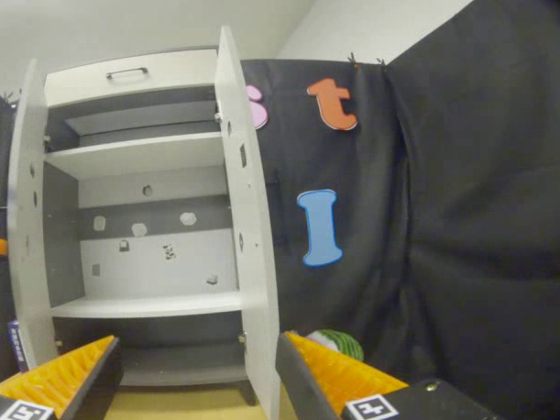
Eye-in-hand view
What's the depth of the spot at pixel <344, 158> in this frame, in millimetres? approximately 1165 mm
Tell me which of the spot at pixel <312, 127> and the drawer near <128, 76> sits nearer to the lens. the drawer near <128, 76>
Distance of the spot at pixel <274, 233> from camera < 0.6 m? no
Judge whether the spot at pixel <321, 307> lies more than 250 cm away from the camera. no
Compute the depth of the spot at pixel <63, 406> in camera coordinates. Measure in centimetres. approximately 6.0 cm
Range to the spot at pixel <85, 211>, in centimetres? approximately 76.9 cm
